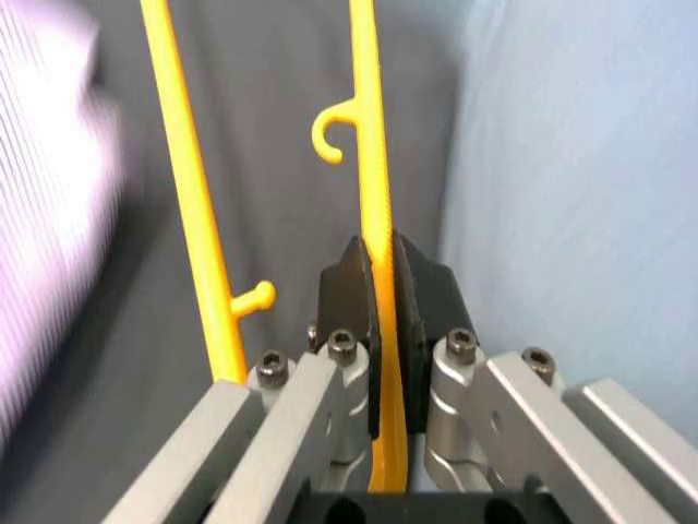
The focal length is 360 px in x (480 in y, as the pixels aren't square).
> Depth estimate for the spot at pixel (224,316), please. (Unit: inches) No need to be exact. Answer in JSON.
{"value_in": 5}
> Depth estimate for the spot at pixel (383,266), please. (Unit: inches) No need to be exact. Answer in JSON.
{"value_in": 5}
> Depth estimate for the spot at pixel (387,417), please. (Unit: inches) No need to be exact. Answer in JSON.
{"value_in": 5}
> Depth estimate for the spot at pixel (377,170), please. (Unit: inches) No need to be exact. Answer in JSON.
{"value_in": 5}
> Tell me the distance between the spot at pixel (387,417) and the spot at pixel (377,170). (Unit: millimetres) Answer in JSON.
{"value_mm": 67}
